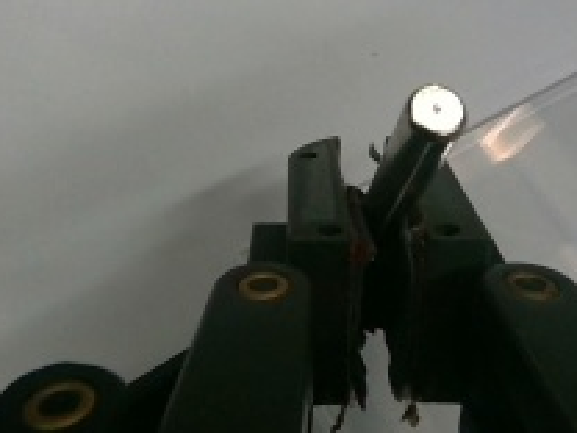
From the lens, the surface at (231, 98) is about 0.135 m away.
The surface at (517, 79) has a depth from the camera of 0.143 m.
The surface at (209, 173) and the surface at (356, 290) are 0.055 m apart.
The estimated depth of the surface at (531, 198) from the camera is 0.132 m.
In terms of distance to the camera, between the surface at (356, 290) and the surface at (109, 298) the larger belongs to the surface at (109, 298).
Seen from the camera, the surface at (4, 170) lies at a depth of 0.125 m.
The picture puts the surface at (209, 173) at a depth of 0.128 m.
